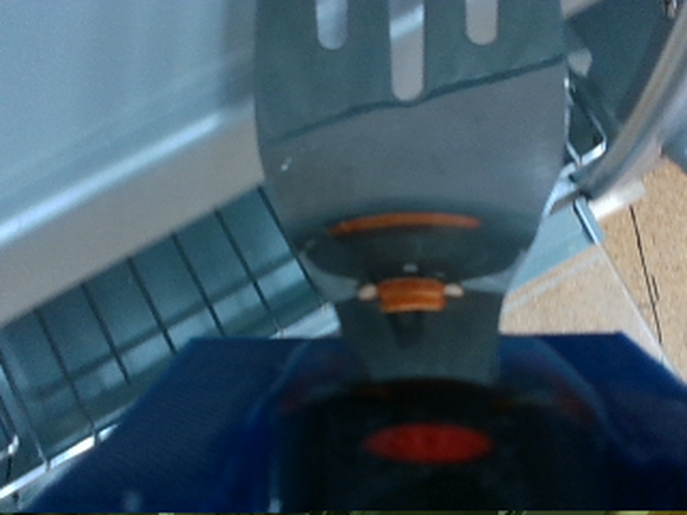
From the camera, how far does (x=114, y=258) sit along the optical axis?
148 millimetres

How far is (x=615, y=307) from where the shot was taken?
0.376 m

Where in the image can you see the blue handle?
[220, 430]

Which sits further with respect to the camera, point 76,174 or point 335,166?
point 76,174

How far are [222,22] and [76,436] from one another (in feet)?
0.578

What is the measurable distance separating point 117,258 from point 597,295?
30.0 cm

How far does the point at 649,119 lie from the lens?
0.245 m

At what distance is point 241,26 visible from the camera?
0.450ft

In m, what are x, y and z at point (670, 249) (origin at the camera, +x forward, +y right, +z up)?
(0.385, 0.184, 0.004)

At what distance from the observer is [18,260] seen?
13.5cm

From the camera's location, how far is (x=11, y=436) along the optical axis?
238 mm

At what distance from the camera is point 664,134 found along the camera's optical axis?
0.848ft

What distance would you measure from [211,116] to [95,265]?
4.3cm

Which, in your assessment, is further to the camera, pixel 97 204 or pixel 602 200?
pixel 602 200

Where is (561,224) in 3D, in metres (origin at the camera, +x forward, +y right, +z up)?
(0.314, 0.098, 0.015)

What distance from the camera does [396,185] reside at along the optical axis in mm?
93

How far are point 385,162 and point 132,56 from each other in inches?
2.77

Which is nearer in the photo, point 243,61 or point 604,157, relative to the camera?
point 243,61
